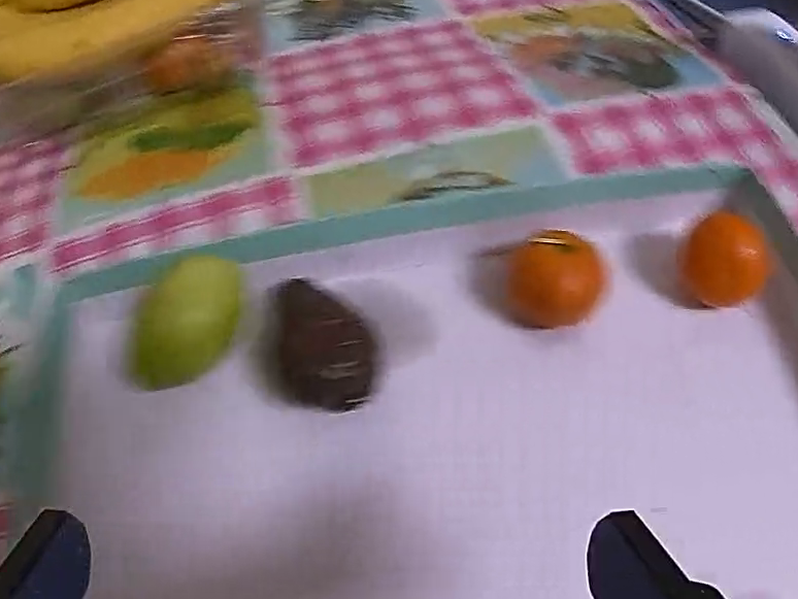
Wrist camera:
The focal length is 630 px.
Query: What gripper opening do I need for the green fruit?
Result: I'd put it at 1.5 in.
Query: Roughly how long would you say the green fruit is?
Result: Somewhere around 2.1 in.
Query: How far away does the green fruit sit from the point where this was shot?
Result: About 8.3 in.
